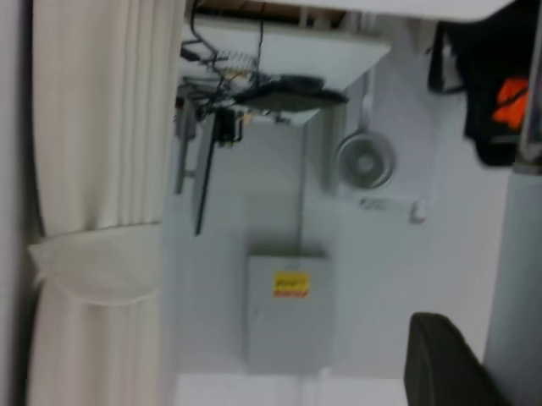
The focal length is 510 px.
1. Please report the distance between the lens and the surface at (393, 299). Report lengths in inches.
133.5 inches
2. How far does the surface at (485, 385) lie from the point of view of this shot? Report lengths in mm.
91 millimetres
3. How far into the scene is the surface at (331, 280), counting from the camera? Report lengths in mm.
3379 millimetres
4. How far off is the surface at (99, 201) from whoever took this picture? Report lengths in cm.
69.6 centimetres
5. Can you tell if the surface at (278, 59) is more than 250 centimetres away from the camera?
no
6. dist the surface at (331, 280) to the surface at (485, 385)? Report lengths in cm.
334.1 centimetres
